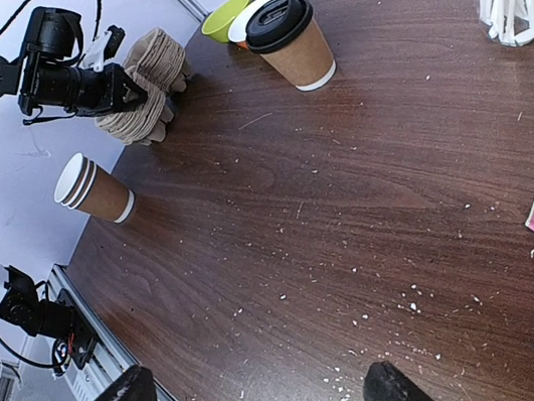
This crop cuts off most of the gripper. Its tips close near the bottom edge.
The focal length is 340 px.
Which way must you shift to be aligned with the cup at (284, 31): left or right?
right
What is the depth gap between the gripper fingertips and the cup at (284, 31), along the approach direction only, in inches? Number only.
12.4
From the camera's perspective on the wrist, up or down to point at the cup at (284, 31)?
up
